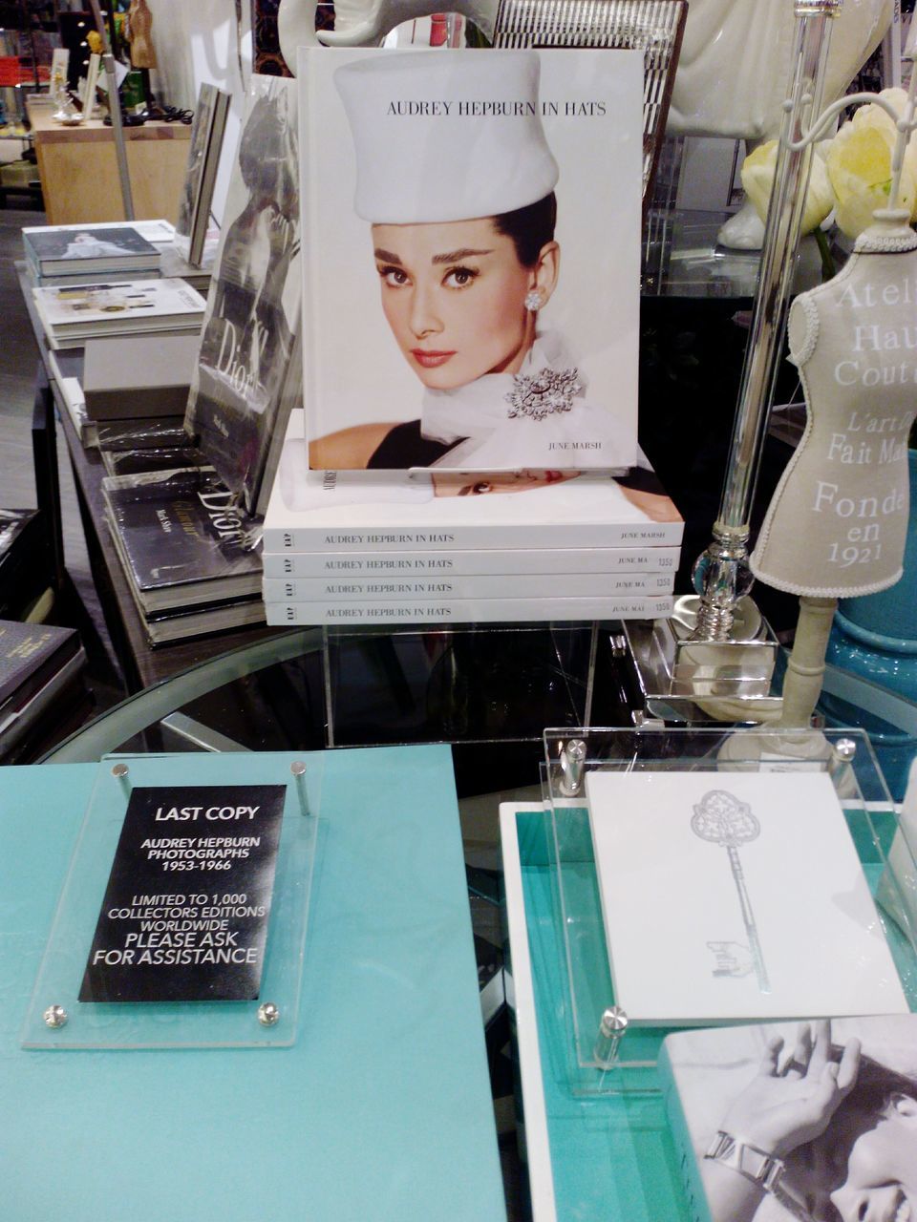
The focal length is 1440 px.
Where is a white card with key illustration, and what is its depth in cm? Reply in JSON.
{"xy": [735, 898], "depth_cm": 81.4}
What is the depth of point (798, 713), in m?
0.942
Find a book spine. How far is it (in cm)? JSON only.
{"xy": [470, 562], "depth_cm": 92.3}
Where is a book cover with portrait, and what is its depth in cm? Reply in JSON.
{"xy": [252, 304], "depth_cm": 113.2}
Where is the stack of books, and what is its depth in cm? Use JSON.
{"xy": [466, 548], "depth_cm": 91.7}
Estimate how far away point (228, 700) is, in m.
1.063
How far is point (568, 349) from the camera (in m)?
0.959
